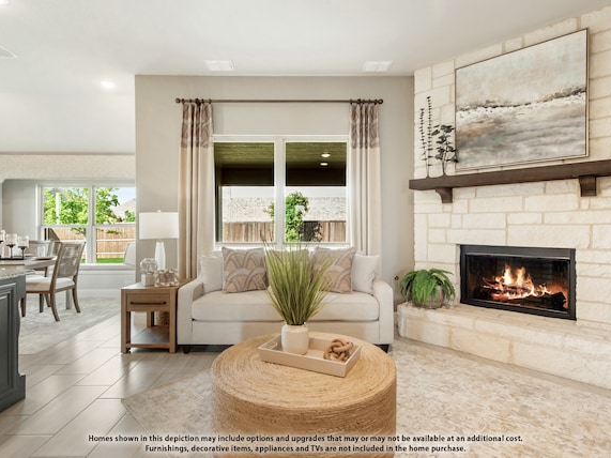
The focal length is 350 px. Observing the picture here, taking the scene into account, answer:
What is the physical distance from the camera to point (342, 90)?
13.0ft

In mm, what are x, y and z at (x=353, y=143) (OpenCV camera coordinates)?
(540, -957, 3909)

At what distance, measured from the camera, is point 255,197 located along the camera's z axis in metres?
4.17

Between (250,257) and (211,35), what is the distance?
204 cm

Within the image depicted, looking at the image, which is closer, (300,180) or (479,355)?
(479,355)

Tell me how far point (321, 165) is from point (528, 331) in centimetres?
262

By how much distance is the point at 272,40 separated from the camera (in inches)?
124

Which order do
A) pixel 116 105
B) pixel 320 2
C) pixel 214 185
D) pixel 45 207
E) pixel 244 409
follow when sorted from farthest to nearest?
pixel 45 207
pixel 116 105
pixel 214 185
pixel 320 2
pixel 244 409

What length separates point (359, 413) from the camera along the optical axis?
136 cm

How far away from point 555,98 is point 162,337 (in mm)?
4067

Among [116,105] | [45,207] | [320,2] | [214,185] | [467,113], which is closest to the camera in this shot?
[320,2]

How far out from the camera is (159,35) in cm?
308

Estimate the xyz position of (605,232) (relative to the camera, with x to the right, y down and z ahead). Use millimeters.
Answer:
(2327, 28, 2702)

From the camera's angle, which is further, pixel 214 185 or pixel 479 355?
pixel 214 185

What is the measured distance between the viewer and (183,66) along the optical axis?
3718 mm

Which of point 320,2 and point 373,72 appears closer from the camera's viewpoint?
point 320,2

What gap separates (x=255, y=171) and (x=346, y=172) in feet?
3.56

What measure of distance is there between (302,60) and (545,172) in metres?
2.46

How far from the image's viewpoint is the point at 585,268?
9.16ft

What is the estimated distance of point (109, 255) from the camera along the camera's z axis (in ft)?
19.6

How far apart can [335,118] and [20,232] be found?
5642 mm

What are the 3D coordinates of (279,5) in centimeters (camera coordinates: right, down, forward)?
(-20, -171, 266)

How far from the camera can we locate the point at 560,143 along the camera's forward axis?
9.46 ft
